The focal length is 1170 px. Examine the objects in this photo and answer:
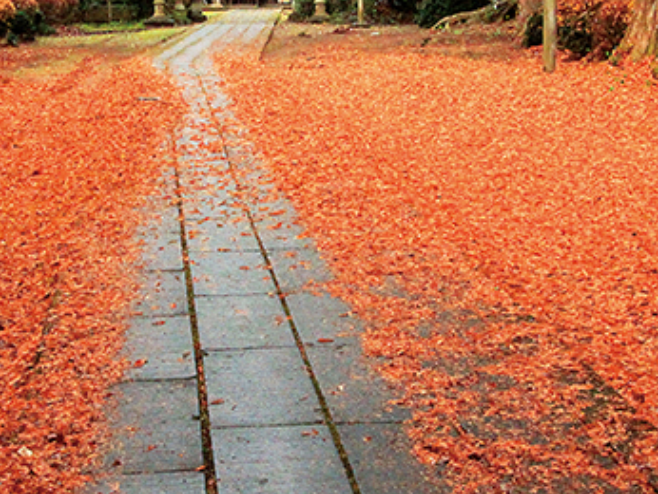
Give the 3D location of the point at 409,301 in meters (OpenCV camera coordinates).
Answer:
(0.32, 0.22, 4.76)

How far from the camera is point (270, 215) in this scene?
6.43 meters

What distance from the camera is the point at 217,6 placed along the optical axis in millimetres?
30499

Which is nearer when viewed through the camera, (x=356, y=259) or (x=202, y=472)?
(x=202, y=472)

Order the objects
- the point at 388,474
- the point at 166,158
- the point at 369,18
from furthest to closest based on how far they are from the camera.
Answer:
1. the point at 369,18
2. the point at 166,158
3. the point at 388,474

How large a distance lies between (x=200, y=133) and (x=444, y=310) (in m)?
5.13

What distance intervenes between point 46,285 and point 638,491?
9.22ft

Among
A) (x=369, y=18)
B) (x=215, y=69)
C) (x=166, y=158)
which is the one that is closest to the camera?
(x=166, y=158)

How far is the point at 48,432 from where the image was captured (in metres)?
3.44

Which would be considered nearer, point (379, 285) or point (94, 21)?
point (379, 285)

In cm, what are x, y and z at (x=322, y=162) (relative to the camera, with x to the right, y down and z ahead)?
(-5, -58, 797)

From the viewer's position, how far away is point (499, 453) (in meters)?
3.31

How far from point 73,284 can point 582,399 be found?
7.63 feet

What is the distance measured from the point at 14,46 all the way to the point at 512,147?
463 inches

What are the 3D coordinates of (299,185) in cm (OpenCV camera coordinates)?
(-18, -38, 723)

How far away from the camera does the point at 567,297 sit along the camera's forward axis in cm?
478

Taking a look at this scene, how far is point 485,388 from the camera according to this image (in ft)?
12.4

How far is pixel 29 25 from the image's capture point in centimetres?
1926

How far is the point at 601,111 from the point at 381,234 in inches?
169

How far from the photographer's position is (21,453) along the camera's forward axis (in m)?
3.29

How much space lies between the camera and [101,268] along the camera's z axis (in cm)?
528

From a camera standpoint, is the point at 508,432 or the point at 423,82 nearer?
the point at 508,432

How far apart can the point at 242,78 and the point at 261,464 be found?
10506 millimetres
